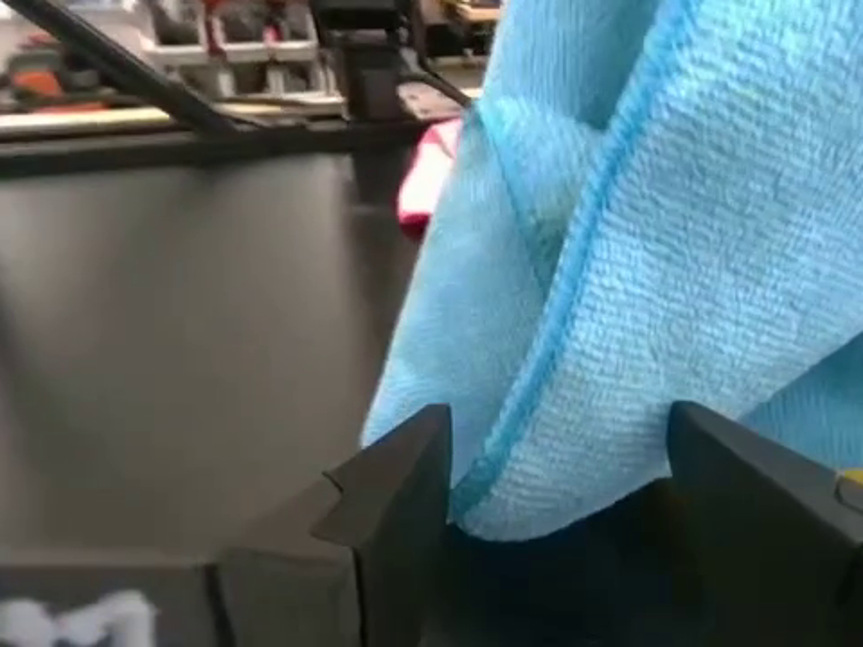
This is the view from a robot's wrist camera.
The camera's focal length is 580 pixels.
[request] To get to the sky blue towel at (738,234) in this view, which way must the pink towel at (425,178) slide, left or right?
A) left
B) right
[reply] B)
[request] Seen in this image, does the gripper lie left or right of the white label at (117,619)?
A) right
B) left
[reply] A)
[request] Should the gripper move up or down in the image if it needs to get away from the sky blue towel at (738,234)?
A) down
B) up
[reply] A)
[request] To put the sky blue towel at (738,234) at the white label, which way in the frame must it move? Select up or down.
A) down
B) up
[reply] A)
